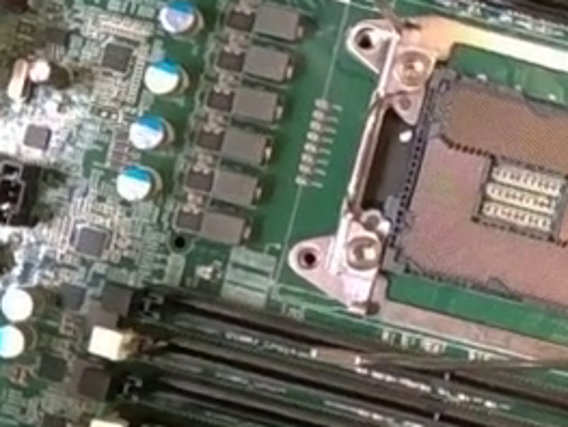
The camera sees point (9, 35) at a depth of 22.2 cm.
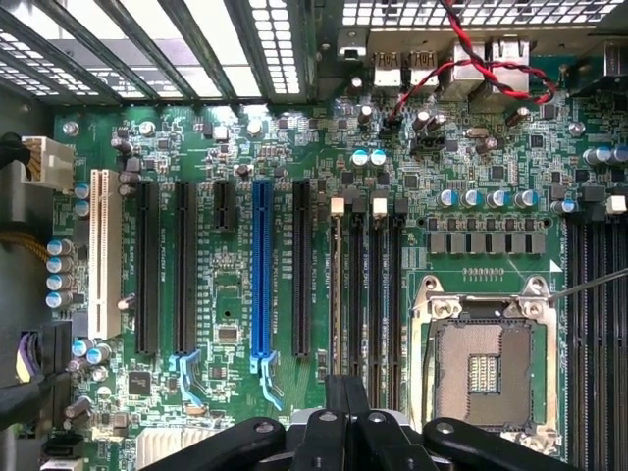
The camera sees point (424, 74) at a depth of 19.1 cm.
